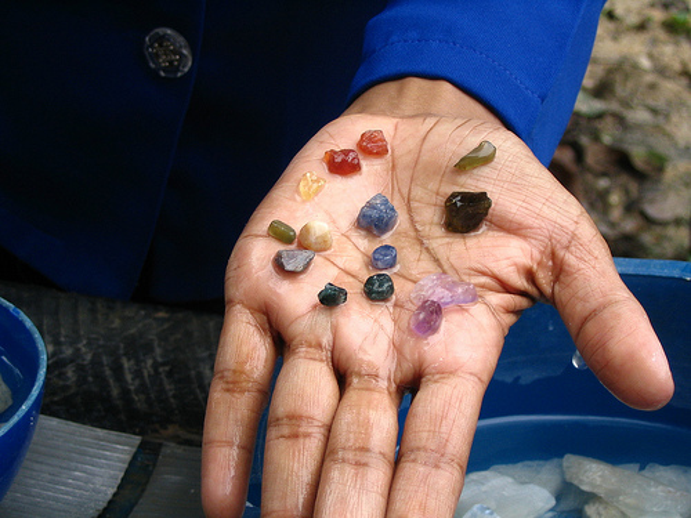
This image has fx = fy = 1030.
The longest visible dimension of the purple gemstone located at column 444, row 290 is 19 millimeters.
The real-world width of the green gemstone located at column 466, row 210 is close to 14 millimeters.
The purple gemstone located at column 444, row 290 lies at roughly 319 millimeters from the camera.
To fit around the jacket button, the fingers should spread 20 millimeters.
